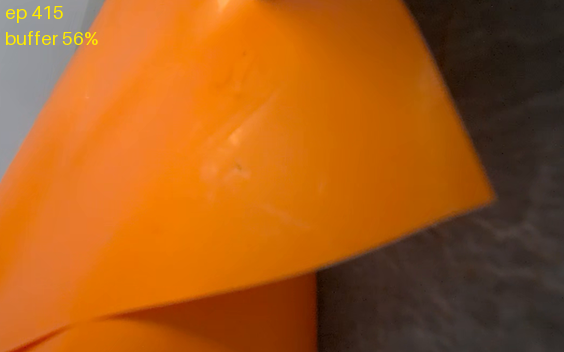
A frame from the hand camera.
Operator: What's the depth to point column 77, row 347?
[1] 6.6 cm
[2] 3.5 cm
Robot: [1]
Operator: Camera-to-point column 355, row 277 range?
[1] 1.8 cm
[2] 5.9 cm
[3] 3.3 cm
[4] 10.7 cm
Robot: [2]
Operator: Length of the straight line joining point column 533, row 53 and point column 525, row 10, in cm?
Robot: 0.6 cm.
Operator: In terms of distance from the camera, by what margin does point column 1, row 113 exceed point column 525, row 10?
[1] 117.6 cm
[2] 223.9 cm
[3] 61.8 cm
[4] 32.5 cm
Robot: [3]
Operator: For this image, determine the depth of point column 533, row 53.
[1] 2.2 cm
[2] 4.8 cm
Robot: [2]
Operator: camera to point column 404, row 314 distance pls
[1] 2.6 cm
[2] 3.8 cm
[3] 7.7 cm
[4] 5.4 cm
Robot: [4]
